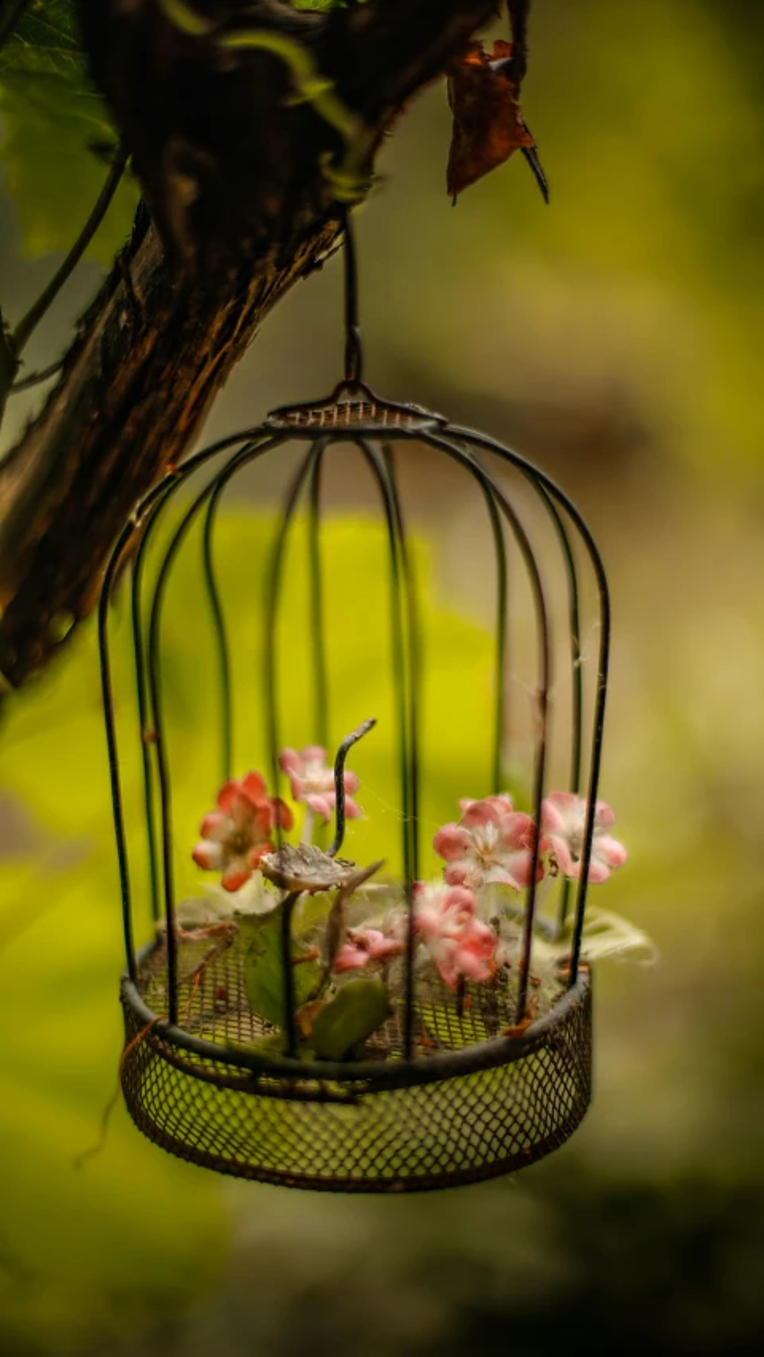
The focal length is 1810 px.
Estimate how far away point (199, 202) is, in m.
0.343
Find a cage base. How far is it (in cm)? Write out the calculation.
Location: (363, 1114)
Endpoints: (134, 1117), (586, 1108)
Size in pixels = sqrt((586 - 134)^2 + (1117 - 1108)^2) = 452 px
Physical size ≈ 9.4 cm
Depth = focal length * physical size / size in pixels = 1810 * 9.4 / 452 = 37.6 cm
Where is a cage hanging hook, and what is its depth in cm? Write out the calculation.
Location: (352, 309)
Endpoints: (346, 207), (355, 385)
Size in pixels = sqrt((355 - 346)^2 + (385 - 207)^2) = 178 px
Physical size ≈ 3.7 cm
Depth = focal length * physical size / size in pixels = 1810 * 3.7 / 178 = 37.6 cm
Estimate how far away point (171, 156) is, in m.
0.336
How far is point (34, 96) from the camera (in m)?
0.407
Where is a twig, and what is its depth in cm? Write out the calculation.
Location: (72, 253)
Endpoints: (16, 355), (128, 155)
Size in pixels = sqrt((128 - 16)^2 + (355 - 155)^2) = 229 px
Physical size ≈ 5.1 cm
Depth = focal length * physical size / size in pixels = 1810 * 5.1 / 229 = 40.3 cm
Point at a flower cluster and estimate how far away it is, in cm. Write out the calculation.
Location: (435, 907)
Endpoints: (193, 853), (607, 878)
Size in pixels = sqrt((607 - 193)^2 + (878 - 853)^2) = 415 px
Physical size ≈ 9.4 cm
Depth = focal length * physical size / size in pixels = 1810 * 9.4 / 415 = 41.0 cm
